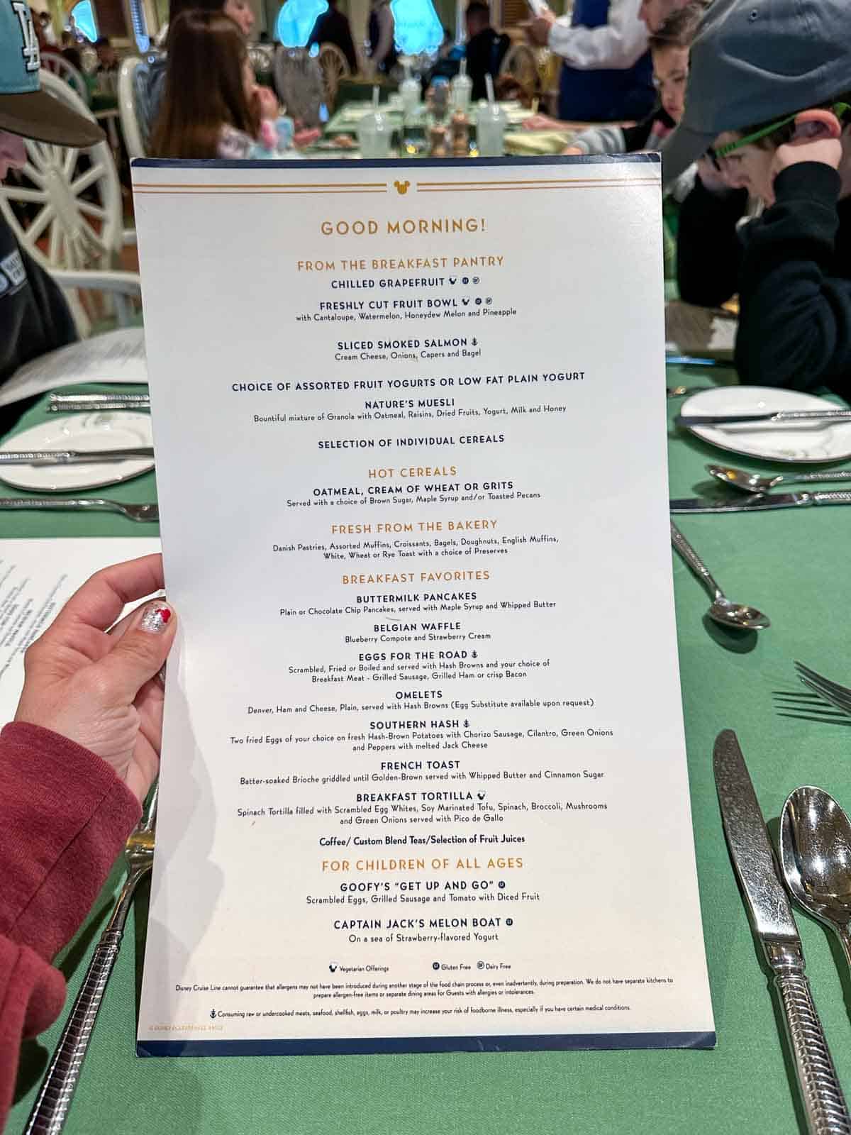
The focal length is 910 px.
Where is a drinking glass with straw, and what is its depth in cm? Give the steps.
Position in the image: (491, 125)
Endpoints: (491, 75), (491, 157)
Span in pixels = 157 − 75 = 82 px
True span ≈ 17.6 cm
Depth = focal length × true span ÷ span in pixels = 910 × 17.6 ÷ 82 = 195.3 cm
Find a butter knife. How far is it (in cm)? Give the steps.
Position in the image: (96, 406)
Endpoints: (48, 408), (150, 404)
Span in pixels = √((150 − 48)² + (408 − 404)²) = 102 px
True span ≈ 10.2 cm
Depth = focal length × true span ÷ span in pixels = 910 × 10.2 ÷ 102 = 91.0 cm
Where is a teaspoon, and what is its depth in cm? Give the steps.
Position in the image: (720, 599)
Endpoints: (671, 521), (752, 630)
Span in pixels = √((752 − 671)² + (630 − 521)²) = 136 px
True span ≈ 9.0 cm
Depth = focal length × true span ÷ span in pixels = 910 × 9.0 ÷ 136 = 60.2 cm
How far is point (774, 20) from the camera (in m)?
0.87
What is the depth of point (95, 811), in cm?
39.8
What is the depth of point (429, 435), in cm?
41.4
